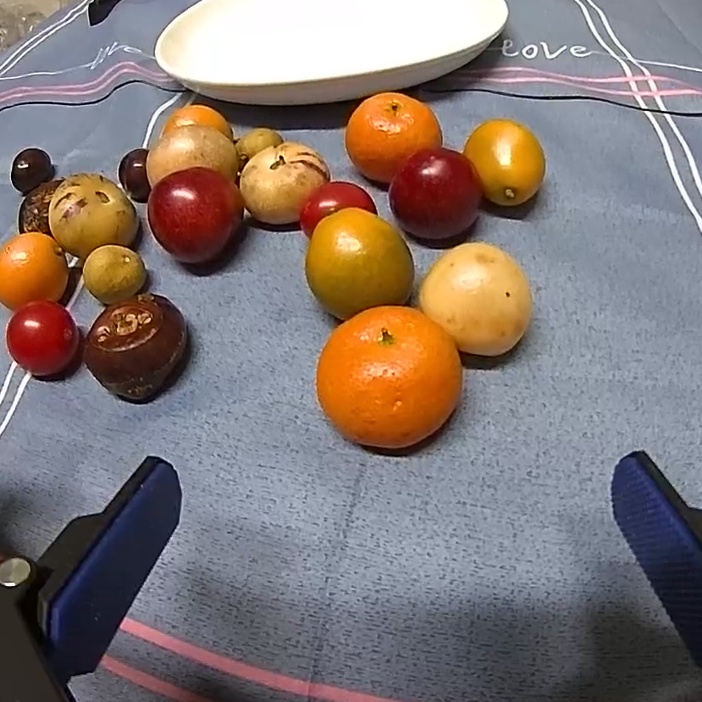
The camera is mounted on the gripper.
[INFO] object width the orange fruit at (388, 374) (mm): 43
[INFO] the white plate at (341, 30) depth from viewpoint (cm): 35.9
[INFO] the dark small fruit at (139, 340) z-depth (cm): 16.7
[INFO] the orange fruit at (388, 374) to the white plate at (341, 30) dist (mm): 320
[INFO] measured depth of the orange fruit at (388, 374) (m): 0.143
